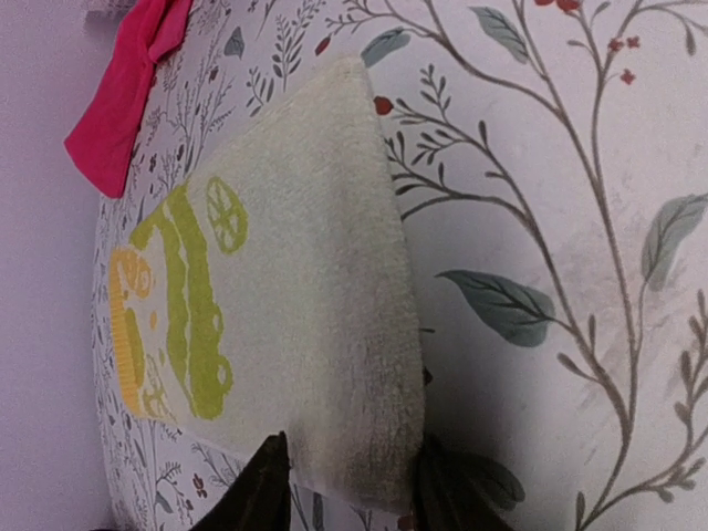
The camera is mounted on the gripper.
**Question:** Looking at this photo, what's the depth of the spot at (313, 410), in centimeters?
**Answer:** ~11 centimeters

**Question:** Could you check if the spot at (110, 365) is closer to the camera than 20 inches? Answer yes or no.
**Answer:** yes

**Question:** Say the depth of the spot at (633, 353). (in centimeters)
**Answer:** ~6 centimeters

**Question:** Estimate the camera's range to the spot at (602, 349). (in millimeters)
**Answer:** ~68 millimeters

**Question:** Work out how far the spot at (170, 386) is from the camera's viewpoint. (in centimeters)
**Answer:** ~17 centimeters

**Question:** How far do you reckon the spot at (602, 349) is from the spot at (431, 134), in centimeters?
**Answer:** ~7 centimeters

